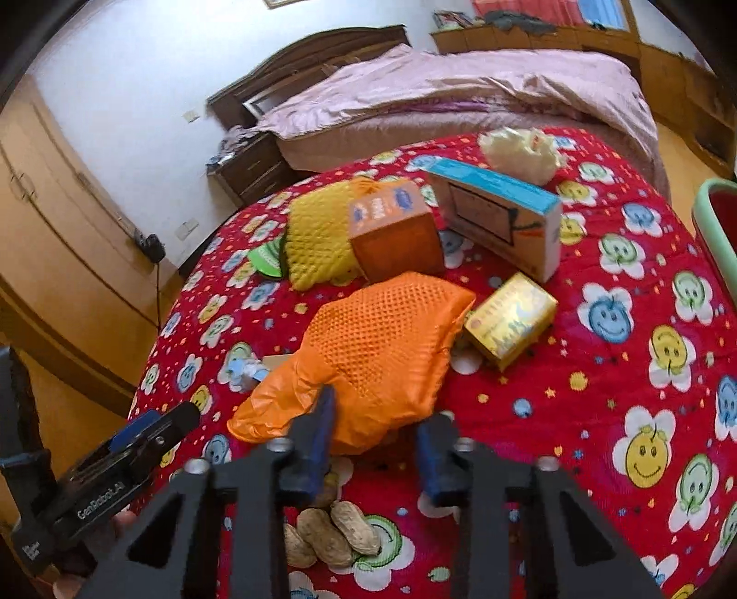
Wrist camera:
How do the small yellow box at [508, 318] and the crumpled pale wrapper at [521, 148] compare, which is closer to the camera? The small yellow box.
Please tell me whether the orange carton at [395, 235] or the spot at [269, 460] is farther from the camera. The orange carton at [395, 235].
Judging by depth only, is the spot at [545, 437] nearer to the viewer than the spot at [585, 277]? Yes.
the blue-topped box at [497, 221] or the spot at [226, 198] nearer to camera The blue-topped box at [497, 221].
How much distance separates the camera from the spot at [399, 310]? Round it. 13 centimetres.
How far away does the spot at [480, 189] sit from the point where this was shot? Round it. 13 centimetres.
